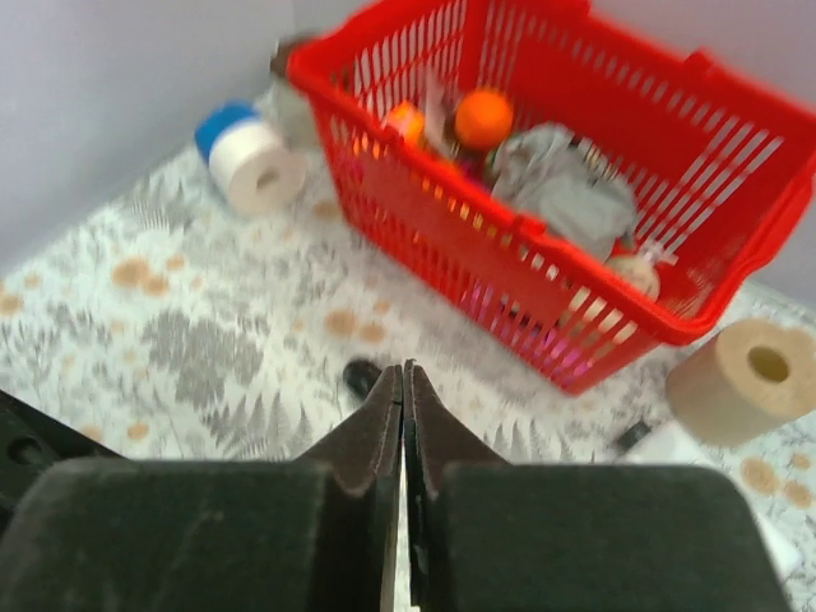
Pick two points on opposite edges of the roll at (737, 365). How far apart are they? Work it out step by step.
Real size ~ 10.4 cm
Opposite edges: (722, 330), (767, 430)
Size in the image = sqrt((767 - 722)**2 + (430 - 330)**2) = 110 px
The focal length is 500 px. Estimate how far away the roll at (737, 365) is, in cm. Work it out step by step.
Distance = focal length * real size / size in the image = 500 * 10.4 / 110 = 47.3 cm
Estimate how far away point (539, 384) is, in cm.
58.1
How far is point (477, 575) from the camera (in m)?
0.03
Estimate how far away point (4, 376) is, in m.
0.56
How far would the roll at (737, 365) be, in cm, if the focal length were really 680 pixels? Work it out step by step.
Distance = focal length * real size / size in the image = 680 * 10.4 / 110 = 64.3 cm
